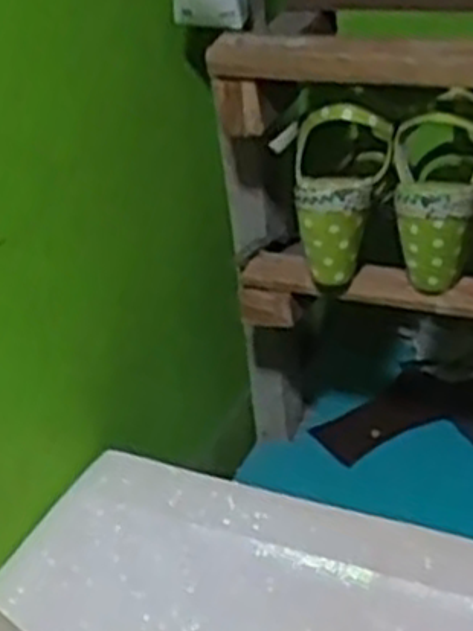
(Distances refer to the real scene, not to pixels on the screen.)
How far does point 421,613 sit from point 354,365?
20.32 inches

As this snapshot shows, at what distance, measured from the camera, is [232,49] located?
2.787 ft

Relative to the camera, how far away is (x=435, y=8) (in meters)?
0.933

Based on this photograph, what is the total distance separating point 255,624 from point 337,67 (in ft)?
1.364

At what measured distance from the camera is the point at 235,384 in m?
1.087

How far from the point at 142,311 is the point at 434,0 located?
37.0 cm

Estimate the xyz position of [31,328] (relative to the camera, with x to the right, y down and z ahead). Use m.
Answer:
(-0.161, 0.010, 0.827)

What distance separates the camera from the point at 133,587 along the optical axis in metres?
0.777

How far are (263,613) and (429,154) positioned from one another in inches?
17.90

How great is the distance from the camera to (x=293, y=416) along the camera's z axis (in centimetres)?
112.0

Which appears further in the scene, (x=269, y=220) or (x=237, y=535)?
(x=269, y=220)

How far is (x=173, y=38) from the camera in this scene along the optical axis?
944mm

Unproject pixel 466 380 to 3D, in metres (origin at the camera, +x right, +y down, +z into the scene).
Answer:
(0.255, 0.073, 1.191)

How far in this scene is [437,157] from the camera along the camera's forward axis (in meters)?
0.981

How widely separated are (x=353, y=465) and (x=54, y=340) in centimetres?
38.3

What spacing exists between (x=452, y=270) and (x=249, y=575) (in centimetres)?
29.0

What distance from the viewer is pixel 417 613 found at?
2.378ft

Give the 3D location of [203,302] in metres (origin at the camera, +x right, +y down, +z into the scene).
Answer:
(-0.032, -0.012, 1.039)

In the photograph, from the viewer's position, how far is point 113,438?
0.952m
